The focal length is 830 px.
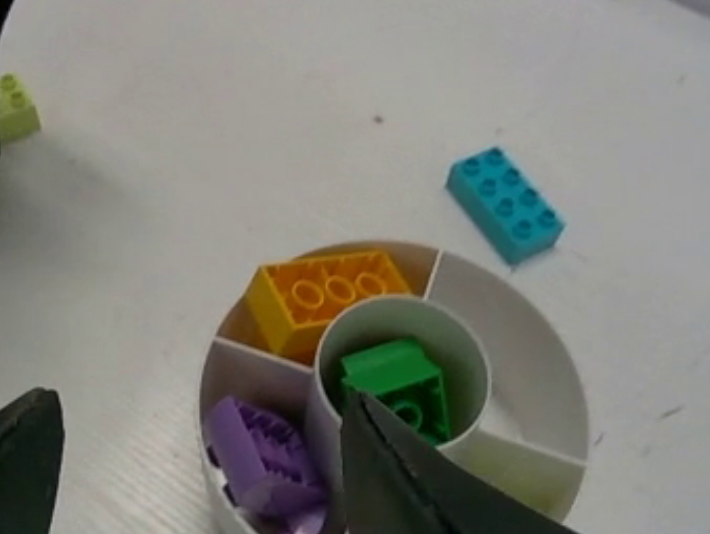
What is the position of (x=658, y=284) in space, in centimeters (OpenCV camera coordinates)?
(16.3, 1.1, 47.5)

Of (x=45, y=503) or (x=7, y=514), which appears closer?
(x=7, y=514)

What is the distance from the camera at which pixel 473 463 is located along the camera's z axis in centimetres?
32.2

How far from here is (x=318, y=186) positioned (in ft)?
1.60

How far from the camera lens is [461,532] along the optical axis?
0.282 ft

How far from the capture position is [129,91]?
51.4 cm

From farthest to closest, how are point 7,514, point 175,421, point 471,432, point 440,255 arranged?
point 175,421, point 440,255, point 471,432, point 7,514

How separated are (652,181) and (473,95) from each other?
118 mm

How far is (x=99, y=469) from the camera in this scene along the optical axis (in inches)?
14.83

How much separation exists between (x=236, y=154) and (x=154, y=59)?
0.318ft

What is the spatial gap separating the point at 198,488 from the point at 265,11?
1.101 ft

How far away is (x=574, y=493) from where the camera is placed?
306 mm

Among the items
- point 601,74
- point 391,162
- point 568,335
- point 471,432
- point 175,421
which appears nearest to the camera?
point 471,432

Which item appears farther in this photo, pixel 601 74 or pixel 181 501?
pixel 601 74

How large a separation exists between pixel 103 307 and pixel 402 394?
0.642 ft

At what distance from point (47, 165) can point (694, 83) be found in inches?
16.18

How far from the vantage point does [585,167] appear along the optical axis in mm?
516

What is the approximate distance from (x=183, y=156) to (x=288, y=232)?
0.272 ft

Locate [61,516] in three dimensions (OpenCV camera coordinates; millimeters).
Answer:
(-136, 116, 362)

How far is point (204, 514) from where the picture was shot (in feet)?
1.22

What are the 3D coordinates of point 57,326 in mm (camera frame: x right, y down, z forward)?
(-156, 31, 416)

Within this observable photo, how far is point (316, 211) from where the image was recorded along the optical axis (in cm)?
47.7

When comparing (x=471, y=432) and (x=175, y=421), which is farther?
(x=175, y=421)
